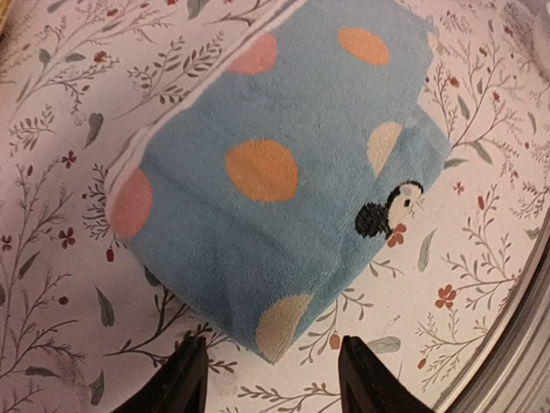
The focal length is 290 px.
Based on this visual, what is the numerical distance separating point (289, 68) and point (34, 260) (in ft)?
0.72

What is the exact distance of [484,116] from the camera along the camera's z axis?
0.677 feet

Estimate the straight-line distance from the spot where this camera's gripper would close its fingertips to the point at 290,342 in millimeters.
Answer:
48

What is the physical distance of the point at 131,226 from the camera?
0.15m

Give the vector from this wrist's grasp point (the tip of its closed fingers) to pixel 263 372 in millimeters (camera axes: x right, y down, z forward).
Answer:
(-6, 50, 62)

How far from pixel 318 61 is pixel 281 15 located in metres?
0.06

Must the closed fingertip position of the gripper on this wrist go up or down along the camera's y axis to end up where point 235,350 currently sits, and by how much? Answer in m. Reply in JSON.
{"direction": "down", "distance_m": 0.036}

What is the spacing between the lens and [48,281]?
153mm

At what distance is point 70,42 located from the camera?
187mm

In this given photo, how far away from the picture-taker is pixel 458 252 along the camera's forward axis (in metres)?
0.18

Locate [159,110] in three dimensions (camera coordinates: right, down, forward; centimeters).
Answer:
(-7.6, -6.2, 18.1)

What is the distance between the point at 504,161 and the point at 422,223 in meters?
0.12

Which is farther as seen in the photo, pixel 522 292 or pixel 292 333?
pixel 522 292

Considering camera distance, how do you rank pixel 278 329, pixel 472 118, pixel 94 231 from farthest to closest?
1. pixel 472 118
2. pixel 94 231
3. pixel 278 329

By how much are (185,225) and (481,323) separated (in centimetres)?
22.2

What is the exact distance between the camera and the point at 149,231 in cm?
14.6

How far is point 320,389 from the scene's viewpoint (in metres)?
0.16

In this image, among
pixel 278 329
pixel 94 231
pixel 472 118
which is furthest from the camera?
pixel 472 118

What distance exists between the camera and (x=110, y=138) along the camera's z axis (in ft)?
0.57

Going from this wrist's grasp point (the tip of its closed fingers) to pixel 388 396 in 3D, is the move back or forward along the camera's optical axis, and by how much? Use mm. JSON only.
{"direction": "back", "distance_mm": 37}

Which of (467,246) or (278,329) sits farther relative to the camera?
(467,246)

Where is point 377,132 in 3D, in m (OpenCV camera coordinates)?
(0.067, -0.044, 0.174)

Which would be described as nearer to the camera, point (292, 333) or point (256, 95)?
point (292, 333)

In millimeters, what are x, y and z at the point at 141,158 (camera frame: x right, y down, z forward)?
(-73, -24, 151)

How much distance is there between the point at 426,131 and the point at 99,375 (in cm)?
27.8

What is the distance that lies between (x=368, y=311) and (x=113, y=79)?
239 millimetres

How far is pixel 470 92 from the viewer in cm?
21.0
